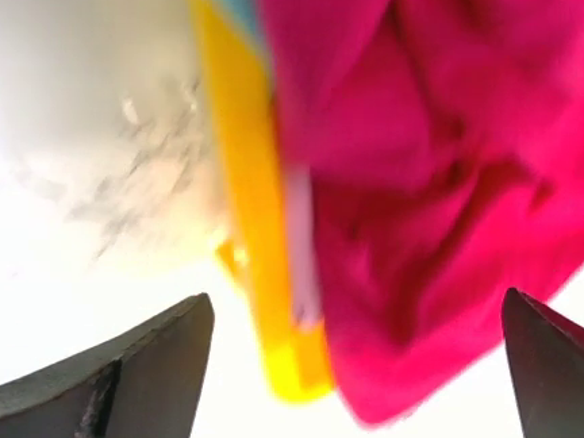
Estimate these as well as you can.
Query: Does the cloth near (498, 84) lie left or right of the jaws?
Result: right
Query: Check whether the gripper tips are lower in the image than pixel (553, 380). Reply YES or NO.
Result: NO
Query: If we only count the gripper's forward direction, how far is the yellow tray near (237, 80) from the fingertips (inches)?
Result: 0.8
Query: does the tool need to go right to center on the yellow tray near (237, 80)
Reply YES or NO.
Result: NO
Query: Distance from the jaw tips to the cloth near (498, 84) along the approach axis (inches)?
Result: 1.6
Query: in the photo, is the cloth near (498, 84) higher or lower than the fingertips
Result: higher
